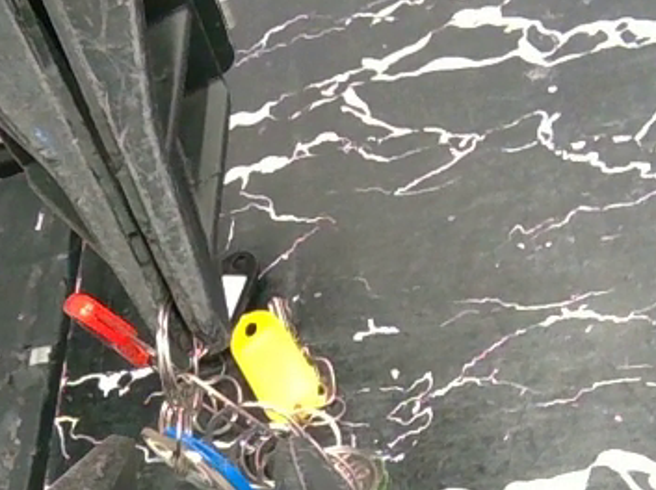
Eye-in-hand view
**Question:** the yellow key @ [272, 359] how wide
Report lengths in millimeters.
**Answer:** 22 mm

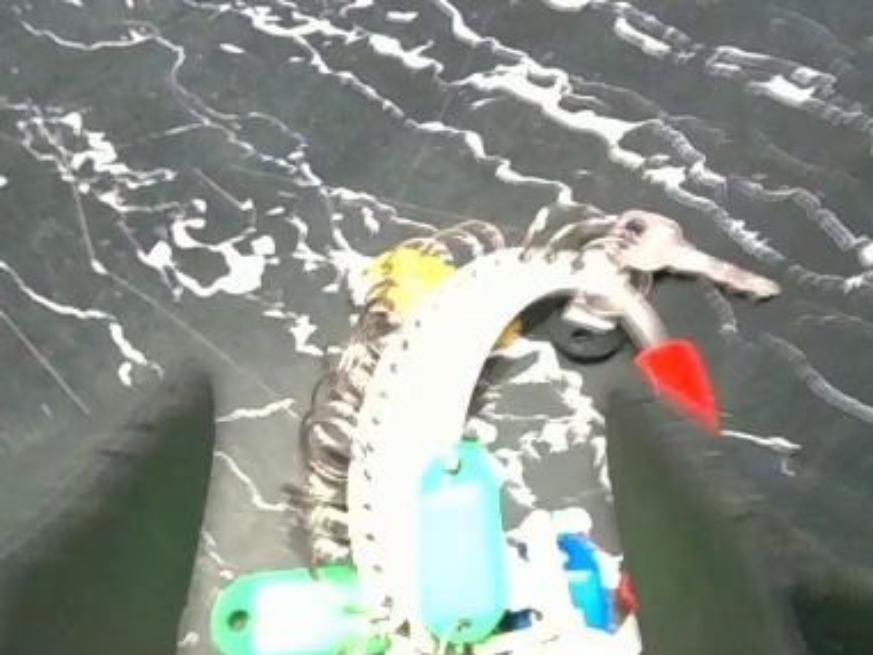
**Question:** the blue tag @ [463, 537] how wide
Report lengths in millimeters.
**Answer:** 20 mm

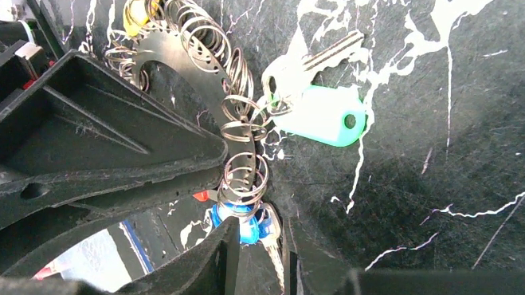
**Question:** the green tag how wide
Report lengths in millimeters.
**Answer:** 22 mm

